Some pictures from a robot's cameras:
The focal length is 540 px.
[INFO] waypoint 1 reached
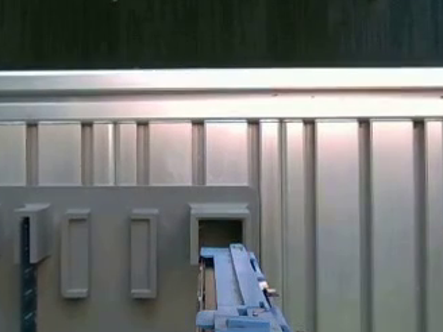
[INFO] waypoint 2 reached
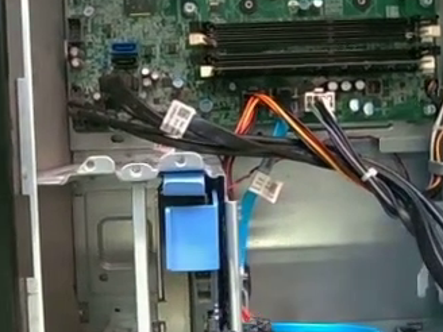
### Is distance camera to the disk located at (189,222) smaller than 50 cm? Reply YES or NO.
YES

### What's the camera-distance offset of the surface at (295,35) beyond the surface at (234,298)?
11.6 cm

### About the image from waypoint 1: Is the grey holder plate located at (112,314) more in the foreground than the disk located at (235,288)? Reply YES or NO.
NO

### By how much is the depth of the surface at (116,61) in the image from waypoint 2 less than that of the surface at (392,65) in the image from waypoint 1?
87.8 cm

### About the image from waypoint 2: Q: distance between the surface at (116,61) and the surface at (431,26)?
20.2 cm

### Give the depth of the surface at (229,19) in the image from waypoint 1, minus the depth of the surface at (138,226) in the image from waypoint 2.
97.9 cm

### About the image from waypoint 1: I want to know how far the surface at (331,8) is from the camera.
120.8 cm

